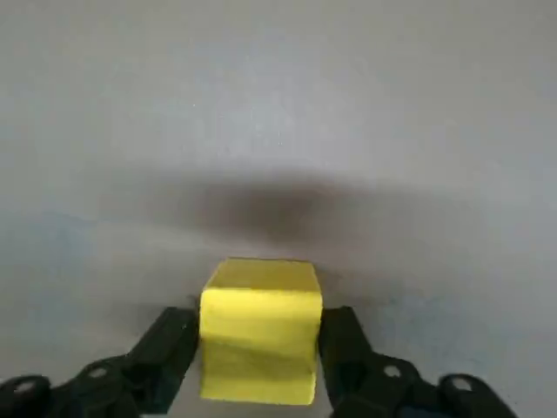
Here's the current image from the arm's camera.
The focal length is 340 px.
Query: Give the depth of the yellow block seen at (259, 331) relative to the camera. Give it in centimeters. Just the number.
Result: 13.3
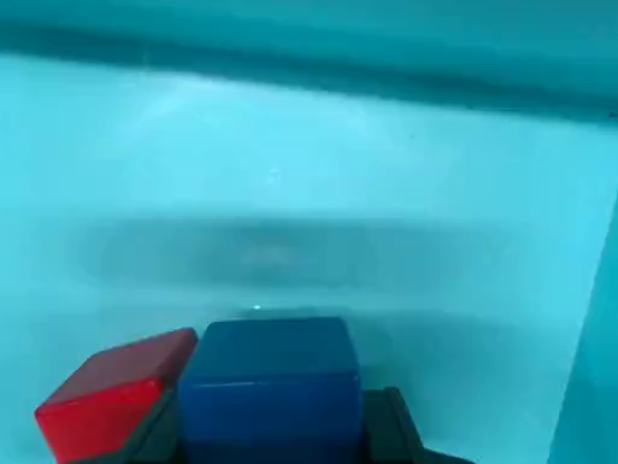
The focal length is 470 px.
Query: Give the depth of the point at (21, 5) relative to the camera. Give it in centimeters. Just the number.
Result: 16.2
